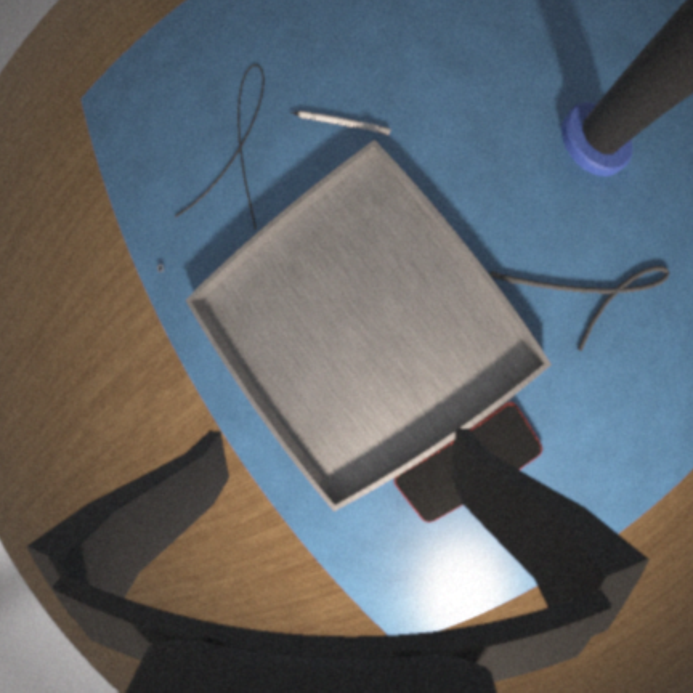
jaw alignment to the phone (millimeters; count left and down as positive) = (-88, 134)
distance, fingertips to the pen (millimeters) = 360
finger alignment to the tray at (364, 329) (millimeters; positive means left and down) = (-15, -10)
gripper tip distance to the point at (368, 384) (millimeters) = 234
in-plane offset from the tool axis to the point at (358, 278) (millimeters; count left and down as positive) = (-9, -61)
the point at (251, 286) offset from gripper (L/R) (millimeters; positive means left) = 111
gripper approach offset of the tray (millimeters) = 237
